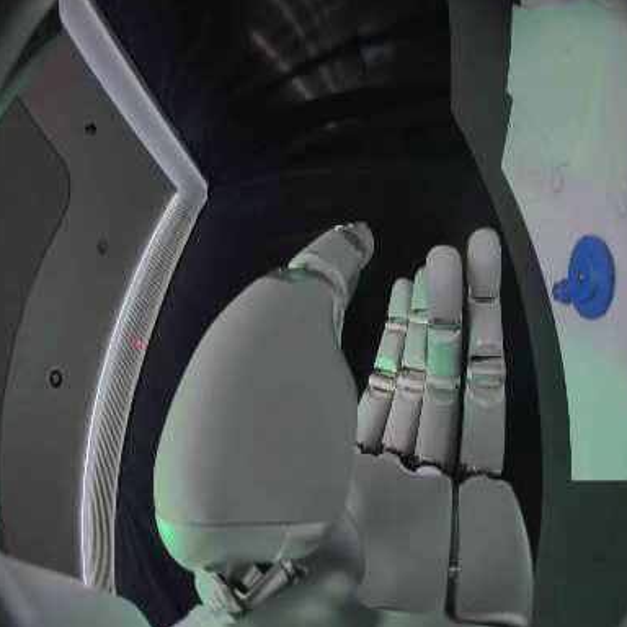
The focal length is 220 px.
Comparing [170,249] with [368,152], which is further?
[170,249]

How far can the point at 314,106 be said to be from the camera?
1229 millimetres

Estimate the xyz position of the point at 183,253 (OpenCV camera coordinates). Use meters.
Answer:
(-1.022, -0.379, 1.563)

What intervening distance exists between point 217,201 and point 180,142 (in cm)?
55.6

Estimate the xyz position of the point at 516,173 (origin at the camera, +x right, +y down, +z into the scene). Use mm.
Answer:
(315, -183, 230)

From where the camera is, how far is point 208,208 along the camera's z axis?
1.676 meters

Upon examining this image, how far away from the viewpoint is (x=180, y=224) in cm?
157.5

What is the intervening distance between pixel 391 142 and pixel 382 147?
5.5 cm

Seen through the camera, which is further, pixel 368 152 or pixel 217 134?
pixel 217 134

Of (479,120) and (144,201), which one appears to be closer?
(479,120)

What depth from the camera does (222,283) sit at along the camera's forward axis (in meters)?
1.206

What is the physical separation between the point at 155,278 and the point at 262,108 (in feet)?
3.992

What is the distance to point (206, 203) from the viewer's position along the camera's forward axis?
1743 mm

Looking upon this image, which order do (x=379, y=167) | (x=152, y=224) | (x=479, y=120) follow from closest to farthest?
(x=479, y=120)
(x=379, y=167)
(x=152, y=224)

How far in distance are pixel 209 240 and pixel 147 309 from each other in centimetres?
59.4

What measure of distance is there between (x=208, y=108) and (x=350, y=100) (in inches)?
40.29

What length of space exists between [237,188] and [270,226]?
24.46 inches

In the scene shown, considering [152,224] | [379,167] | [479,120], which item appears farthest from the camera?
[152,224]

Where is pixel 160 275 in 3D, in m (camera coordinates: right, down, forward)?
(-1.135, -0.235, 1.425)

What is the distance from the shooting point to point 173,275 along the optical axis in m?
1.514

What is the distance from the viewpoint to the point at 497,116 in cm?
25.7

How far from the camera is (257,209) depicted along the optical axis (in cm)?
132.6

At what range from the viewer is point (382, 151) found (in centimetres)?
105.6
